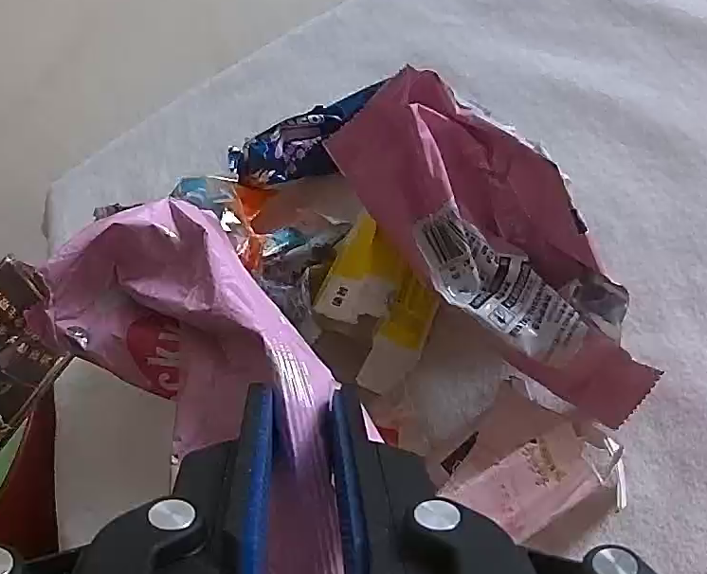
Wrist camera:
How big is the depth gap between the surface at (680, 89) and the surface at (152, 552)? I need it in cm. Answer in a sentence. Along the optical axis, the surface at (680, 89) is offset behind the surface at (152, 552) by 22.0 centimeters.
How big is the depth gap between the surface at (66, 98) and the surface at (552, 419)? I need it in cm. Answer in a sentence. Along the optical axis, the surface at (66, 98) is offset behind the surface at (552, 419) by 40.6 centimeters.
How big is the depth gap between the surface at (172, 84) and the surface at (448, 471)? I need it in cm. Answer in a sentence. Along the optical axis, the surface at (172, 84) is offset behind the surface at (448, 471) by 48.5 centimeters.
Compute the depth of the surface at (677, 454) in camera coordinates. I need it in cm. Tell me briefly. The surface at (677, 454) is at a depth of 21.0 centimeters.
Give an estimate of the distance between the surface at (172, 84) and the surface at (677, 454). I need it in cm. Answer in a sentence. Going straight from the surface at (172, 84) to the surface at (677, 454) covers 71.9 centimeters.
What's the as-the-crow-flies distance from the surface at (448, 471) to the surface at (552, 419)? I need it in cm. Answer in a sentence. A string stretched from the surface at (448, 471) to the surface at (552, 419) would measure 5.1 centimeters.
